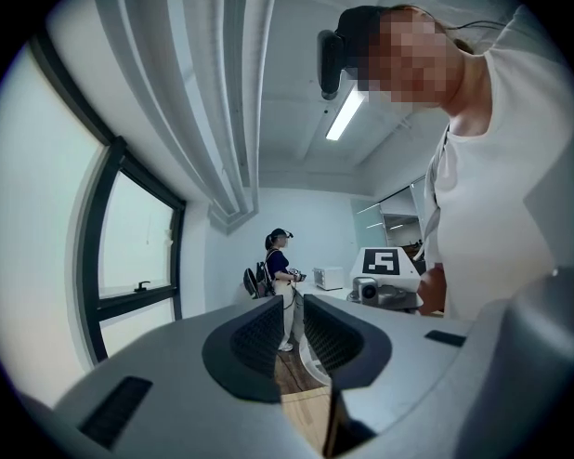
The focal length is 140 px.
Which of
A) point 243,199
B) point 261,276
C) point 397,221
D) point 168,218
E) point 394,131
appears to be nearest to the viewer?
point 168,218

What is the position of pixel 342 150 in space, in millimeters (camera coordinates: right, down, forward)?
(1217, -1762, 2737)

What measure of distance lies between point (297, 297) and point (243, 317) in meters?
1.774

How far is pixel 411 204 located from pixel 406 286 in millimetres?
3287

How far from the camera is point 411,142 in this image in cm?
181.7

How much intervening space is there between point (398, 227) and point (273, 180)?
304.6 centimetres

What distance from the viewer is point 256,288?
4.932ft

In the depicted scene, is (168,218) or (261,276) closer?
(168,218)

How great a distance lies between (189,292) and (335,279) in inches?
63.31

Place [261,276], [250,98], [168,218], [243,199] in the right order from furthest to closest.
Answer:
1. [243,199]
2. [261,276]
3. [168,218]
4. [250,98]

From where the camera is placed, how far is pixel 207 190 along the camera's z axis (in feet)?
4.237

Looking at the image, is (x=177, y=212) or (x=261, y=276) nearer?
(x=177, y=212)

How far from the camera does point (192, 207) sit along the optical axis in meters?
1.302

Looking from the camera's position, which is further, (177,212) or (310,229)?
(310,229)

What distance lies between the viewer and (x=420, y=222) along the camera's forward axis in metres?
2.005

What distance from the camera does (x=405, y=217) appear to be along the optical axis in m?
2.528

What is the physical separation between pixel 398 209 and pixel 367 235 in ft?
3.245

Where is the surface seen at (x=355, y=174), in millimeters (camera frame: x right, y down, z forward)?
(1665, -1353, 3093)

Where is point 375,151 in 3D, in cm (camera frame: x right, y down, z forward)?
(207.7, -182.5, 271.1)

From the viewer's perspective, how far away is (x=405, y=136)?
190.1cm

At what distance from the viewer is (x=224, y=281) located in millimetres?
1987

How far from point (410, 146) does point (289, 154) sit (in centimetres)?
243.1

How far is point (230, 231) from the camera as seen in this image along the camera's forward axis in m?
2.269
